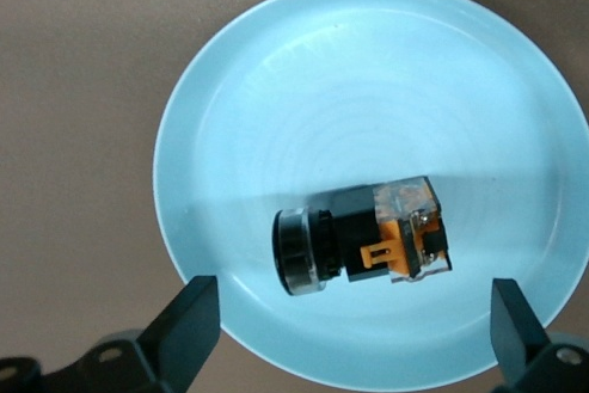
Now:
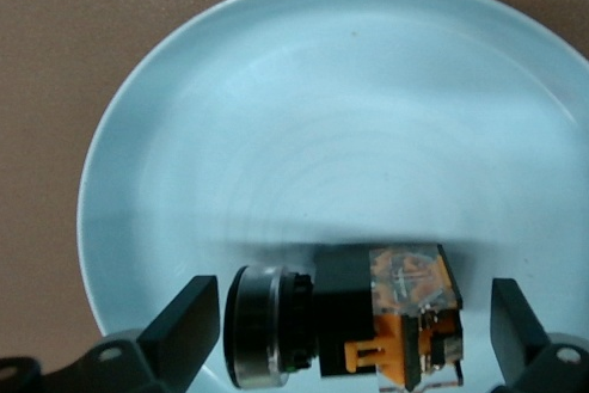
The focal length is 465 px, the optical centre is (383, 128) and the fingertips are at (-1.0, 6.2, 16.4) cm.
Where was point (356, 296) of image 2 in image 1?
[363, 214]
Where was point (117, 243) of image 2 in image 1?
[185, 211]
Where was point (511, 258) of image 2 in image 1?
[481, 178]
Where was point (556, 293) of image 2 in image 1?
[519, 202]
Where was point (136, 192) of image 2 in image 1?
[193, 172]
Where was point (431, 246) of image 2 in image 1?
[419, 178]
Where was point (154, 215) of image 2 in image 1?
[209, 187]
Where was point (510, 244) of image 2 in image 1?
[479, 168]
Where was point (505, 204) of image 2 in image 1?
[470, 137]
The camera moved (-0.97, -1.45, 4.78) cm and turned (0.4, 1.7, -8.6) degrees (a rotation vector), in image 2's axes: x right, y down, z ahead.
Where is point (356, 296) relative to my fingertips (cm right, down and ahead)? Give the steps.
In image 1: (363, 214)
Lens distortion: small
With the camera's turn undone = (363, 214) rotated by (-0.4, -1.7, 8.6) degrees = (336, 213)
Disparity in y = 213 − 296 = -83 px
Pixels from centre = 213 − 128 = 85 px
Depth = (focal length × move down − pixels from centre × move ahead) ÷ disparity = (465 × (-1.45) − 85 × 4.78) ÷ (-83) = (-674.25 − 406.3) ÷ (-83) = -1080.55 ÷ (-83) = 13.0 cm
Right of the camera = (x − centre x) × depth ÷ focal length = (356 − 383) × 13.0 ÷ 465 = -0.8 cm
Down from the camera = (y − centre y) × depth ÷ focal length = (296 − 128) × 13.0 ÷ 465 = 4.7 cm
Offset = (right, down, depth) − fingertips = (-0.8, 4.7, 13.0) − (-1.0, 6.2, 16.4) = (0.2, -1.5, -3.4) cm
Would closing now pinch that exact spot? maybe
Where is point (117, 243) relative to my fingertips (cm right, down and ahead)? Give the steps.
In image 1: (185, 211)
Lens distortion: small
With the camera's turn undone = (185, 211) rotated by (-0.4, -1.7, 8.6) degrees = (158, 183)
Disparity in y = 183 − 243 = -60 px
Pixels from centre = 183 − 128 = 55 px
Depth = (focal length × move down − pixels from centre × move ahead) ÷ disparity = (465 × (-1.45) − 55 × 4.78) ÷ (-60) = (-674.25 − 262.9) ÷ (-60) = -937.15 ÷ (-60) = 15.6 cm
Right of the camera = (x − centre x) × depth ÷ focal length = (117 − 383) × 15.6 ÷ 465 = -8.9 cm
Down from the camera = (y − centre y) × depth ÷ focal length = (243 − 128) × 15.6 ÷ 465 = 3.9 cm
Offset = (right, down, depth) − fingertips = (-8.9, 3.9, 15.6) − (-1.0, 6.2, 16.4) = (-7.9, -2.3, -0.8) cm
Would closing now pinch that exact spot? no
